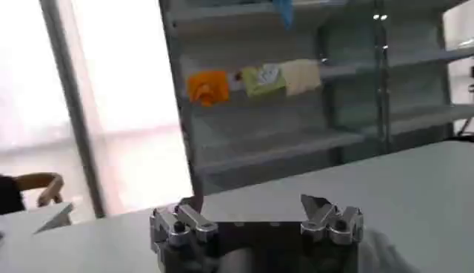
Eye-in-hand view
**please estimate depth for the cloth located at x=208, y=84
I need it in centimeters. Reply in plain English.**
Roughly 109.2 cm from the viewpoint.

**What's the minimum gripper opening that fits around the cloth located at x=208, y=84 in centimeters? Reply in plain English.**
Somewhere near 18.6 cm.

